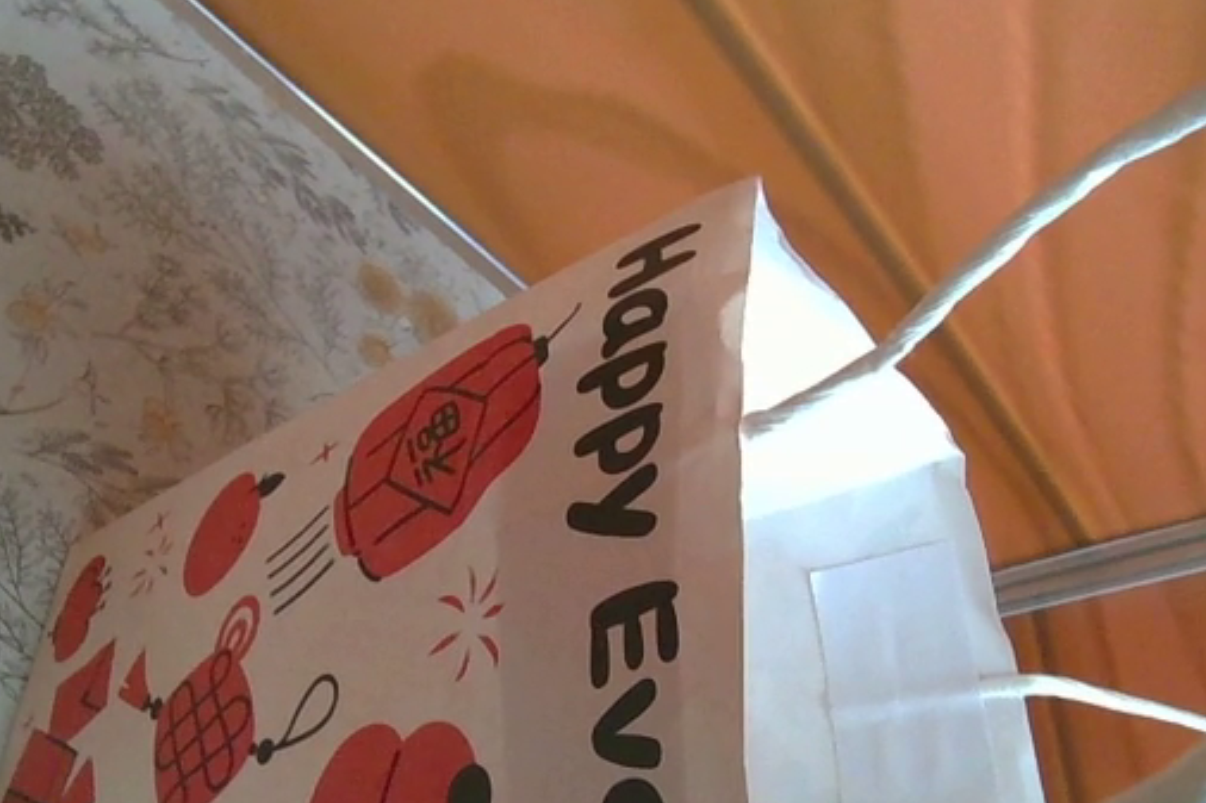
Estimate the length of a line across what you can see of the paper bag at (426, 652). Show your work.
Real size: about 27.5 cm
Edges: (39, 656), (1007, 648)
Size in the image = sqrt((1007 - 39)^2 + (656 - 648)^2) = 968 px
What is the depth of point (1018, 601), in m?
0.893
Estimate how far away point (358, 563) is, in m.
0.186
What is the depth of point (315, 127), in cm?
48.8
